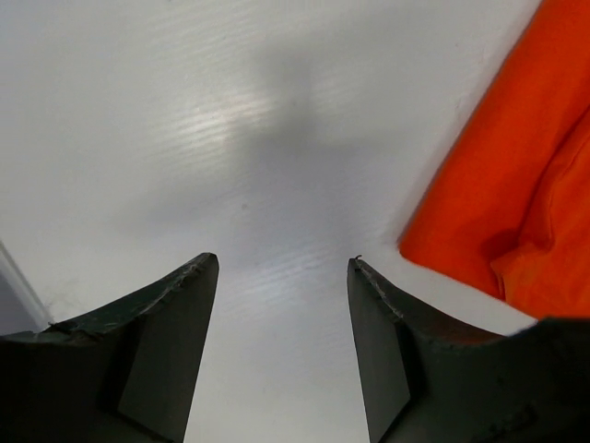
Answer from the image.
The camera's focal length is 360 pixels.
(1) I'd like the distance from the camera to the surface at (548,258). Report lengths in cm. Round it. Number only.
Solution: 23
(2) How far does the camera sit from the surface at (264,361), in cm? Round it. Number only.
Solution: 25
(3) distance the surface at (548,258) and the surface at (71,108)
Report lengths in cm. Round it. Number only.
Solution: 30
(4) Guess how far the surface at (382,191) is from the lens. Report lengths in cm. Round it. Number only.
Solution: 21
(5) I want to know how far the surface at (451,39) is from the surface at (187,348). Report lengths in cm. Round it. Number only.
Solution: 19
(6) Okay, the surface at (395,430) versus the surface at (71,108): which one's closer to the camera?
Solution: surface at (395,430)
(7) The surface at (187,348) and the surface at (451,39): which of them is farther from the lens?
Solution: surface at (451,39)
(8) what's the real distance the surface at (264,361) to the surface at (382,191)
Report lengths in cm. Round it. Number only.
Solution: 14
